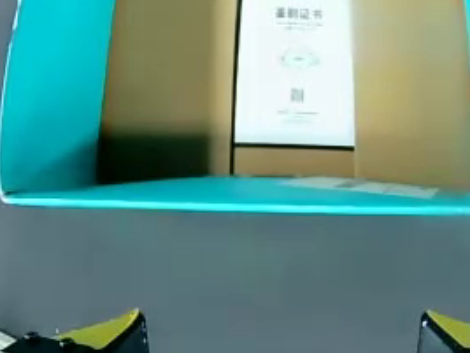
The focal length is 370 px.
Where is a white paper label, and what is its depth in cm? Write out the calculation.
Location: (293, 37)
Edge pixels: (238, 65), (352, 69)
Size in the image = sqrt((352 - 238)^2 + (69 - 65)^2) = 114 px
Physical size ≈ 11.2 cm
Depth = focal length * physical size / size in the image = 370 * 11.2 / 114 = 36.4 cm
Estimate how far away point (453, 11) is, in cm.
34.5
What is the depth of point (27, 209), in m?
0.346
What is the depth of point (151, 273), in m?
0.349
